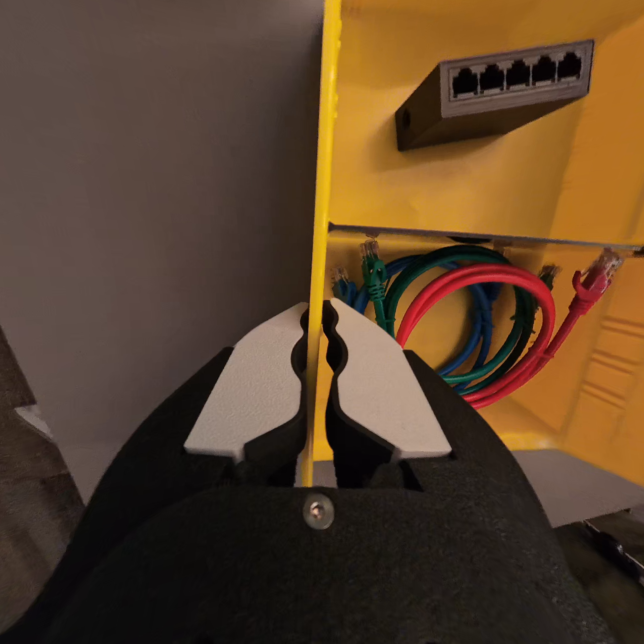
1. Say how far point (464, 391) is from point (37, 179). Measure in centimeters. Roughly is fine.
32 cm
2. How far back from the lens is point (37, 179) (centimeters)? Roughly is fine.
16 cm
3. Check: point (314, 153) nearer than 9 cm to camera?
No
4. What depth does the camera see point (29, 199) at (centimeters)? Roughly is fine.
16 cm
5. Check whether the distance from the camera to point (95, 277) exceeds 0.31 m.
No
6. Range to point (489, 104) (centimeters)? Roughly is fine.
13 cm
